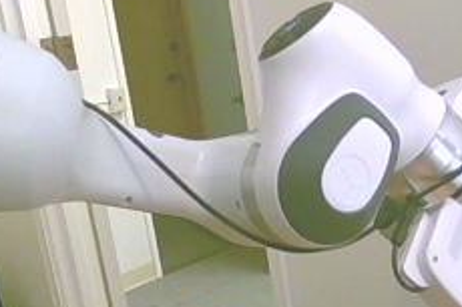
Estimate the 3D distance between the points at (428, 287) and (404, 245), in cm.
4.2
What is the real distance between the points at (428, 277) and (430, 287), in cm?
1.2
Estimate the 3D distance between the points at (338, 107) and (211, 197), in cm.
13.2
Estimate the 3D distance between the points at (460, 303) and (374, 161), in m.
0.149
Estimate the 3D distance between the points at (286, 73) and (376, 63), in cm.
6.6
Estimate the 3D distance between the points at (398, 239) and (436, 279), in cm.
4.3
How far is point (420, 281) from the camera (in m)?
0.621
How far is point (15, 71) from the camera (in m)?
0.430
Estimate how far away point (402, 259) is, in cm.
61.2
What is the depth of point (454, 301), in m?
0.626
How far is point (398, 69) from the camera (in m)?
0.581
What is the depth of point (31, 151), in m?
0.436
